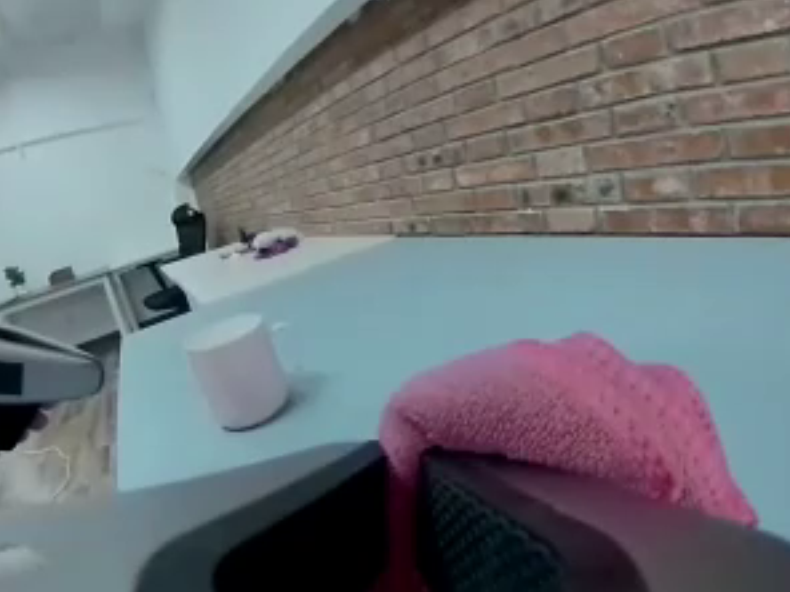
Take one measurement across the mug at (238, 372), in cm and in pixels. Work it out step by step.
Actual size ≈ 7.6 cm
Edges: (203, 388), (277, 356)
Size in pixels = √((277 - 203)² + (388 - 356)²) = 81 px
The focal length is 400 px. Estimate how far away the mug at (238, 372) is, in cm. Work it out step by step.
Depth = focal length × actual size / size in pixels = 400 × 7.6 / 81 = 37.5 cm
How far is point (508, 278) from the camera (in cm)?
62.3
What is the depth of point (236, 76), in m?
1.585
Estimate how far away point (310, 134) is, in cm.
149.6
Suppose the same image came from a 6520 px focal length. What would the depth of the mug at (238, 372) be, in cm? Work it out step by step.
Depth = focal length × actual size / size in pixels = 6520 × 7.6 / 81 = 611.8 cm
